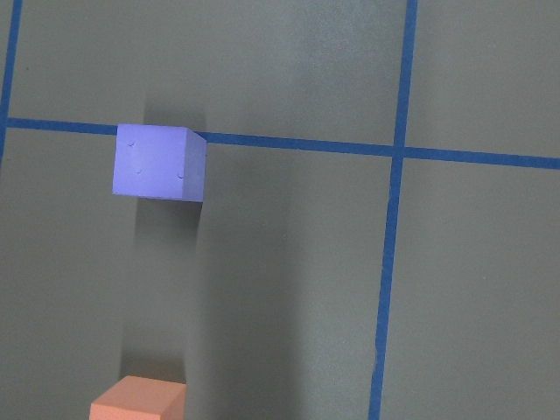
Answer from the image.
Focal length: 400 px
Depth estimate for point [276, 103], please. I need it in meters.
approx. 0.392 m

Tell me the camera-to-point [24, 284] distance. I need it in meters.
approx. 0.409 m

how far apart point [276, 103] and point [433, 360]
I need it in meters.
approx. 0.282 m

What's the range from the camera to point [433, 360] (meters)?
approx. 0.370 m

